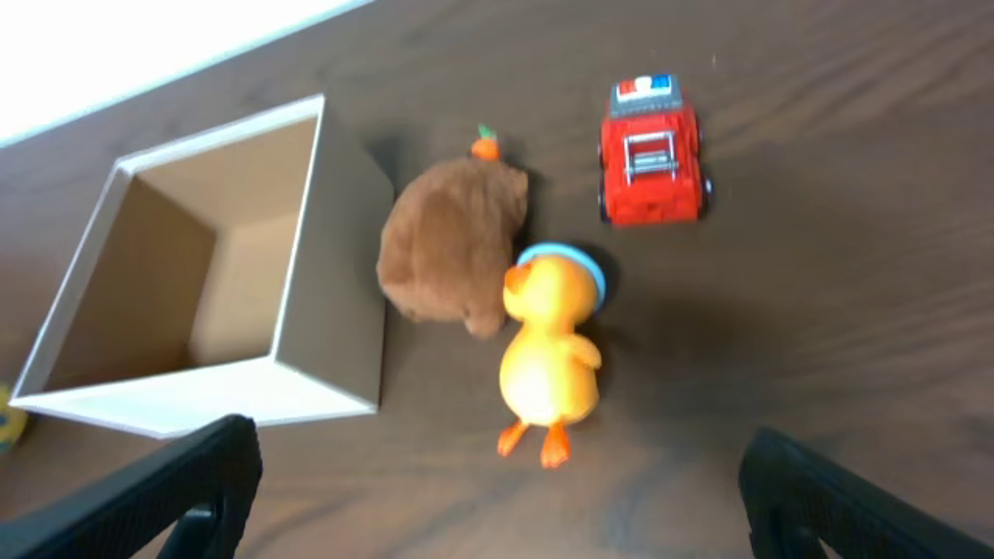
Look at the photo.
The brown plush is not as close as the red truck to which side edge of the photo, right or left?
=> right
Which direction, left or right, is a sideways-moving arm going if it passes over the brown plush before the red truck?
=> right
